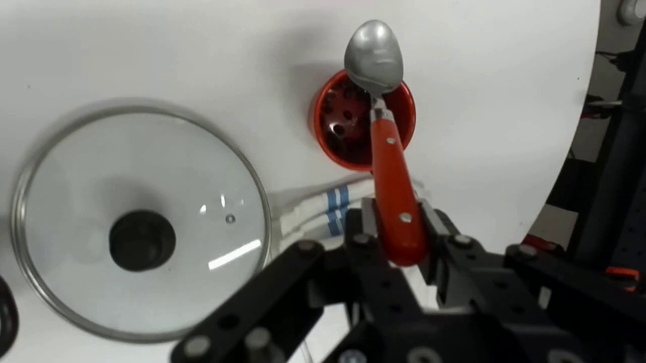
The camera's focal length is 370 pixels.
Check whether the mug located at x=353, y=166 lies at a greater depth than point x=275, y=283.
yep

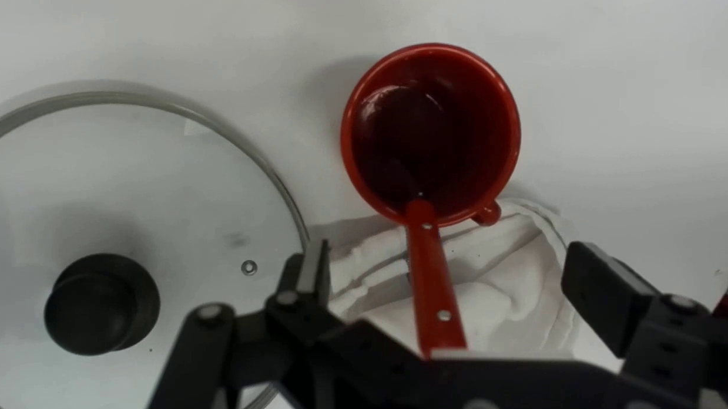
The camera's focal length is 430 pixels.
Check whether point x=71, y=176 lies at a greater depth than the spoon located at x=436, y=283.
yep

